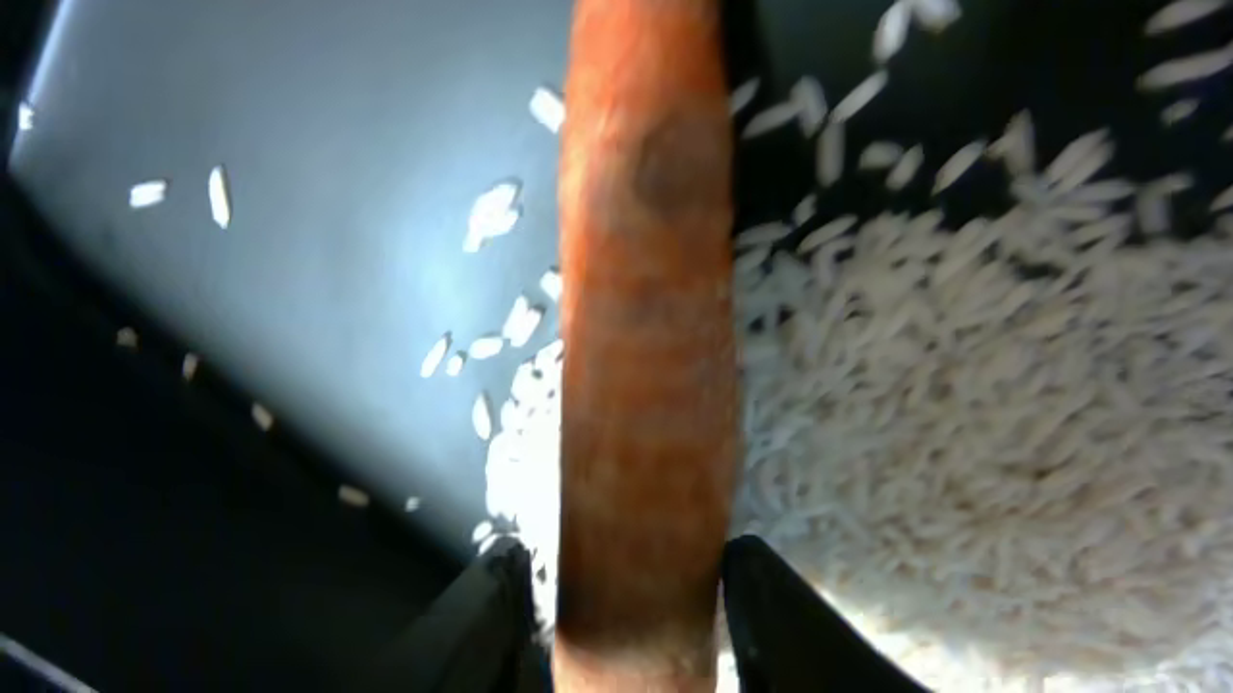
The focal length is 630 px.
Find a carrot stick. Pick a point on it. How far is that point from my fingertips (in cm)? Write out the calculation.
Where the fingertips would meet: at (613, 568), depth ≈ 9.5 cm
Carrot stick: at (646, 347), depth ≈ 7.3 cm
Forward = object depth - fingertip depth = 7.3 - 9.5 = -2.2 cm
Right of the fingertips ≈ 0.4 cm
Down from the fingertips ≈ -3.4 cm
Distance = √(forward² + right² + down²) = √((-2.2)² + 0.4² + (-3.4)²) = 4.1 cm
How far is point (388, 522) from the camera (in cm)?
12.1
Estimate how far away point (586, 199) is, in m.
0.071
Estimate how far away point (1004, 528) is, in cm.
9.6
